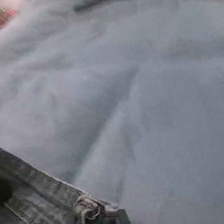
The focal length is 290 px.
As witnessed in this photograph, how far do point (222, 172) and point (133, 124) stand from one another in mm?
112

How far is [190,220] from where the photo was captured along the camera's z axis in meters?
0.18

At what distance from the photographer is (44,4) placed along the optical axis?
0.90m

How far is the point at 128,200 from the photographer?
0.21 meters

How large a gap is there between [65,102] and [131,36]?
0.672 feet

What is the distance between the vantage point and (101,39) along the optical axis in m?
0.54

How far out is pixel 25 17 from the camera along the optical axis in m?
0.82

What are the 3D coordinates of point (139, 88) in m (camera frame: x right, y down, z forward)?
(0.033, -0.028, 0.343)

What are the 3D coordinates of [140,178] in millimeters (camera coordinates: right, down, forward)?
(23, 53, 228)

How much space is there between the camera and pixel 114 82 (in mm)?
376

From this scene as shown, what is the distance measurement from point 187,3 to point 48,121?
1.367ft

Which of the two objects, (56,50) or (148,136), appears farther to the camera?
(56,50)

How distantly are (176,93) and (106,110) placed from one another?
0.264 ft

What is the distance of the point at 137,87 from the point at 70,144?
0.11 meters

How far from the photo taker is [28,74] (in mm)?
502

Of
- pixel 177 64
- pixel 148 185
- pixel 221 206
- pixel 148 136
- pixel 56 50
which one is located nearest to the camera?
pixel 221 206

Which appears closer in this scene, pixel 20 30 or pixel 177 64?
pixel 177 64

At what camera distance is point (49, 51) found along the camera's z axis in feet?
1.87

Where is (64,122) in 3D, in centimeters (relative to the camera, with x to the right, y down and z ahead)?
(-5.5, 1.2, 33.1)

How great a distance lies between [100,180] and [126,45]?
0.29m

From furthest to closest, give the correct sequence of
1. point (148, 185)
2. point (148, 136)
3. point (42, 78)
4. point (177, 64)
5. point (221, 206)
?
point (42, 78) > point (177, 64) > point (148, 136) > point (148, 185) > point (221, 206)

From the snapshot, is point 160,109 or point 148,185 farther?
point 160,109

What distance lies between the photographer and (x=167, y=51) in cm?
40.8
